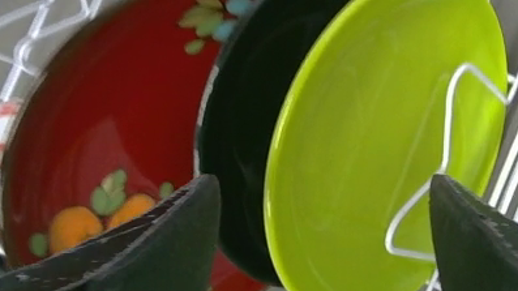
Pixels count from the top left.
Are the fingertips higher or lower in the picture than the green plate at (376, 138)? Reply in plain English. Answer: In the picture, the fingertips appear lower than the green plate at (376, 138).
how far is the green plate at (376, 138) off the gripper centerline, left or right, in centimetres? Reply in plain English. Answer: To line the gripper up with the green plate at (376, 138), it needs to move 1.9 centimetres to the right.
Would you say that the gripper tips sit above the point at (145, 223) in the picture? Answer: Yes.
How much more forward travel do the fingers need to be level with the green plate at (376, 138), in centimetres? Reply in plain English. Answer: In the pointing direction, the distance still to close between the jaws and the green plate at (376, 138) is 4.1 centimetres.
